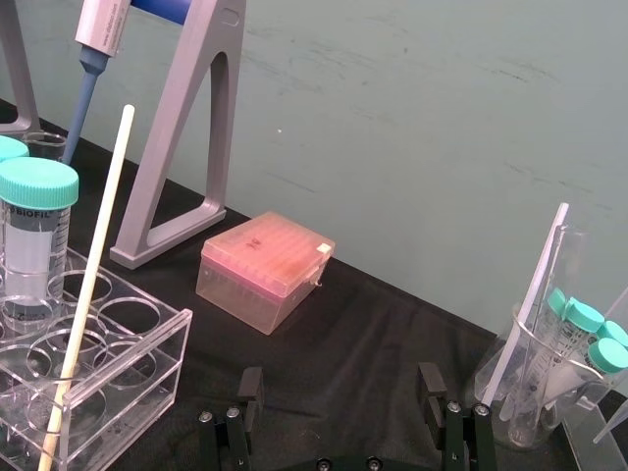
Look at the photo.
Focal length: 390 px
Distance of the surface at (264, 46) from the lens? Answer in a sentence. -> The depth at the surface at (264, 46) is 71.2cm.
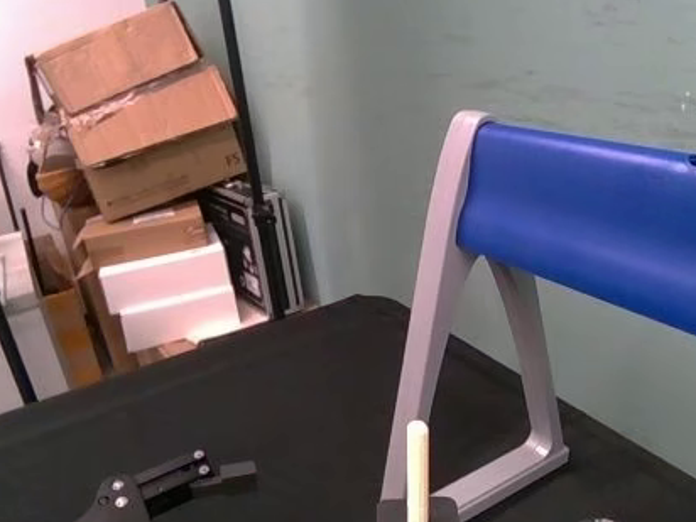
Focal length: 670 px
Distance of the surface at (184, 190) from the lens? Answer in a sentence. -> The depth at the surface at (184, 190) is 178.5cm.
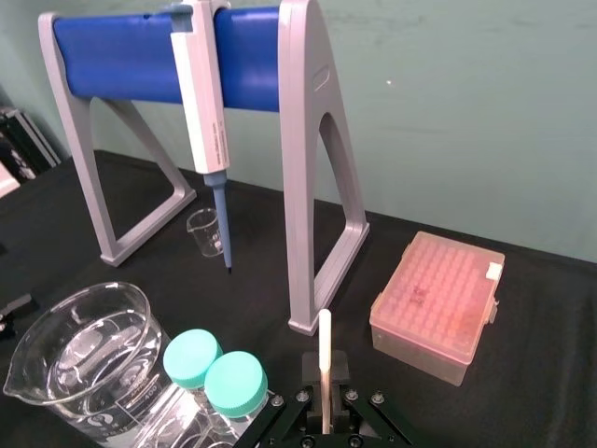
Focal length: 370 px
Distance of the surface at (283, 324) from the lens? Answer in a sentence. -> The depth at the surface at (283, 324) is 37.7cm.
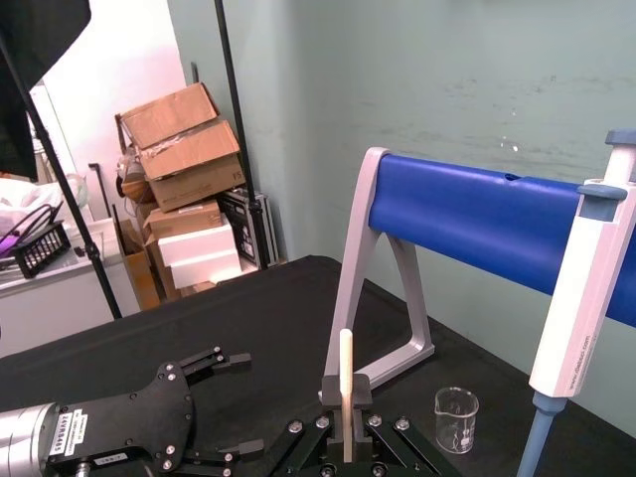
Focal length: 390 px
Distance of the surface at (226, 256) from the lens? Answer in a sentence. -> The depth at the surface at (226, 256) is 169.4cm.
